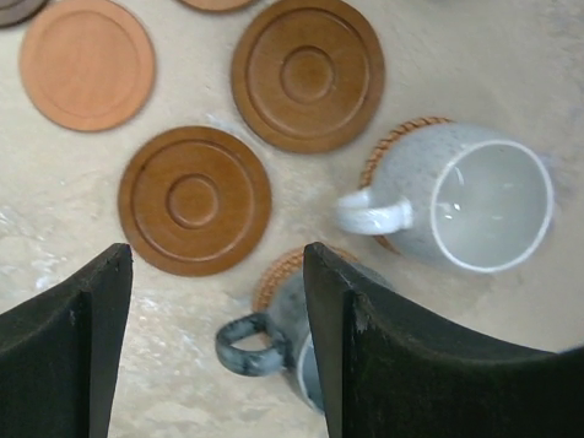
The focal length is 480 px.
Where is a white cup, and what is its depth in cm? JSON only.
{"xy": [460, 196], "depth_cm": 35.2}
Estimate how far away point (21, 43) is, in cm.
32.5
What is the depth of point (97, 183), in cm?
34.6
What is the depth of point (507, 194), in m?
0.312
